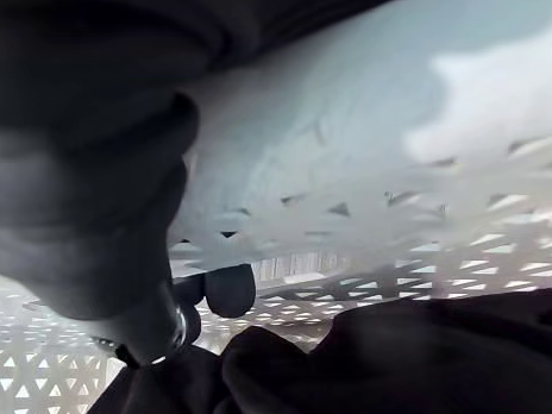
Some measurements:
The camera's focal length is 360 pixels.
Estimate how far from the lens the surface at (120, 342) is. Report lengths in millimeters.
82 millimeters
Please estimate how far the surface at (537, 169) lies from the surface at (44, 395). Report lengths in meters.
0.256 meters
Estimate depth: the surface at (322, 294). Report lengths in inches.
5.8 inches
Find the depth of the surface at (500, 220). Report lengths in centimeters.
8.5 centimeters
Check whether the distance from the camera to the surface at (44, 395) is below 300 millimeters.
Yes
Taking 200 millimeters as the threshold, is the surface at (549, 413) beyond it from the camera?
No
